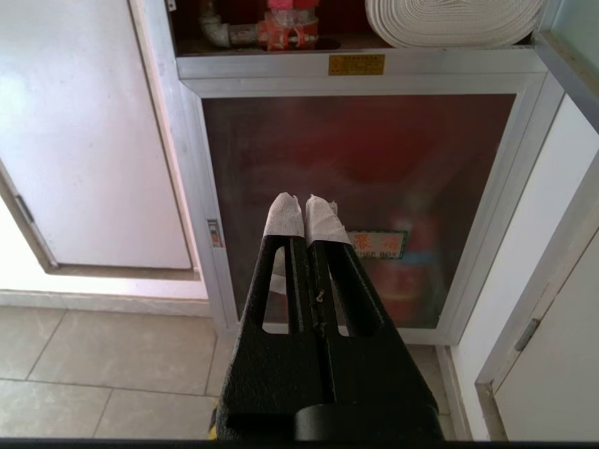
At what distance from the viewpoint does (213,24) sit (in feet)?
2.388

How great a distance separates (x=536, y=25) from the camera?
64.8cm

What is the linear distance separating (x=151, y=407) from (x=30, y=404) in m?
0.392

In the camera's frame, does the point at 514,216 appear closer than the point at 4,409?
Yes

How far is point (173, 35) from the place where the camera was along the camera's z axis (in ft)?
2.220

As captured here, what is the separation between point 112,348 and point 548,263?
51.17 inches

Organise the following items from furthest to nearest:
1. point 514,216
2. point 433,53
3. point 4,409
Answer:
point 4,409
point 514,216
point 433,53

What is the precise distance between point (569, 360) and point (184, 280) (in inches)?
41.67

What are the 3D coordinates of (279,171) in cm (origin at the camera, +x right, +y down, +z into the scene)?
(-4.3, -11.1, 83.9)

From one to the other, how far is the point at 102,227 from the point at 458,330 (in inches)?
43.93

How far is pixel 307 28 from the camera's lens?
27.79 inches

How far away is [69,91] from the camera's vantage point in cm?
96.3

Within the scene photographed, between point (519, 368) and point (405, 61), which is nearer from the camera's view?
point (405, 61)

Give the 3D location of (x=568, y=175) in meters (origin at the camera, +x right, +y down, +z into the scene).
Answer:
(0.427, -0.078, 0.670)

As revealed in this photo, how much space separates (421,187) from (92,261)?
3.698ft

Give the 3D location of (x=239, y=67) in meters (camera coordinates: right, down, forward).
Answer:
(-0.106, -0.277, 0.702)

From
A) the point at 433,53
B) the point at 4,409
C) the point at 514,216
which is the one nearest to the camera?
the point at 433,53

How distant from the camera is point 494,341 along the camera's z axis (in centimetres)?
93.1

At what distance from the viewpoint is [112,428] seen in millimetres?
1147

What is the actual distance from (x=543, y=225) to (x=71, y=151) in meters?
1.136

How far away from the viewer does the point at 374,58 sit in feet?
2.250

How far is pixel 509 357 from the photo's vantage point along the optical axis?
92.3 cm

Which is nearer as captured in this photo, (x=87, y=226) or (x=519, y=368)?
(x=519, y=368)
